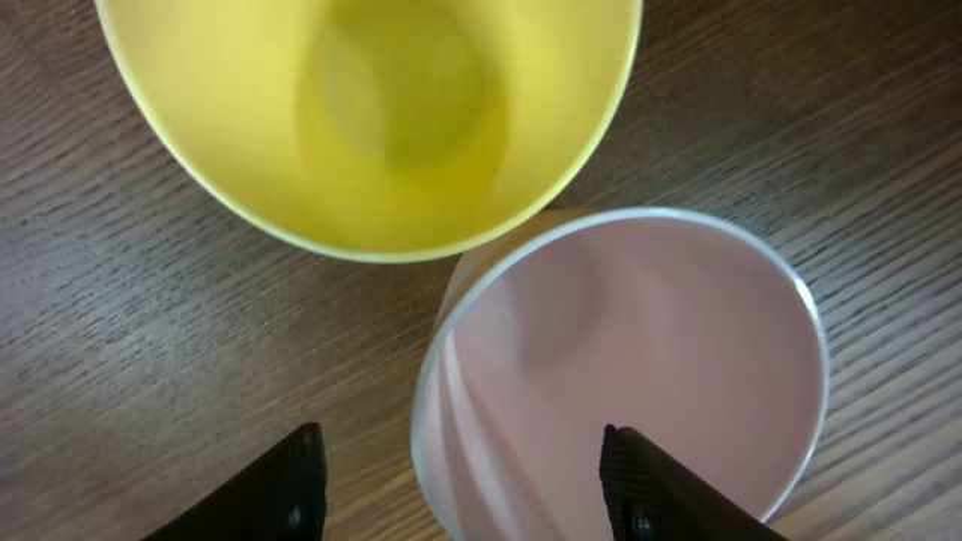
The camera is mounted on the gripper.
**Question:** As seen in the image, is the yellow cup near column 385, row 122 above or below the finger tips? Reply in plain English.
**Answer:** The yellow cup near column 385, row 122 appears above the finger tips in the image.

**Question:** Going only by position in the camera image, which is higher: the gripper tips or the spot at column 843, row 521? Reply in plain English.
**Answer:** In the camera image, the gripper tips appear higher than the spot at column 843, row 521.

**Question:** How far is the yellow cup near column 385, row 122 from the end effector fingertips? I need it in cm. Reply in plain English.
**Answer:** The yellow cup near column 385, row 122 sits 10.0 cm from the gripper's fingertips.

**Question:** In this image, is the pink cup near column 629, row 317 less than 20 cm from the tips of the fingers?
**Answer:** yes

